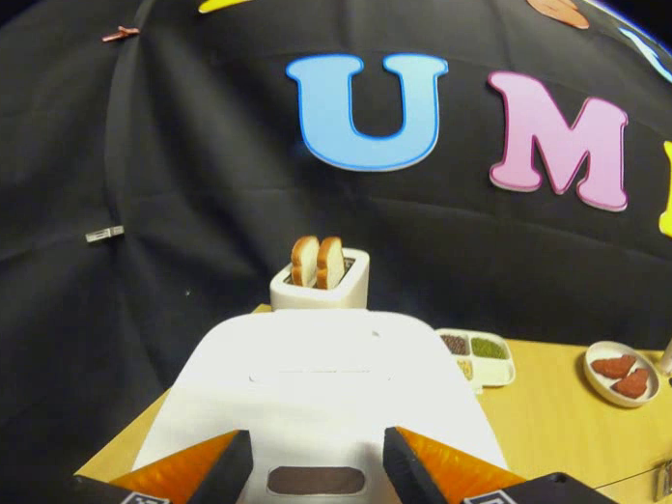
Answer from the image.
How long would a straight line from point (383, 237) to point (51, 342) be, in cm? Roughly 83.3 centimetres
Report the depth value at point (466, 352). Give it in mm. Roughly 479 millimetres
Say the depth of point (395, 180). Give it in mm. Roughly 597 millimetres
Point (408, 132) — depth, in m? Roughly 0.560 metres
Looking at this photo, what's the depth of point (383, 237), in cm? Roughly 63.4 centimetres
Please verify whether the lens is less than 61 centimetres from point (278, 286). Yes
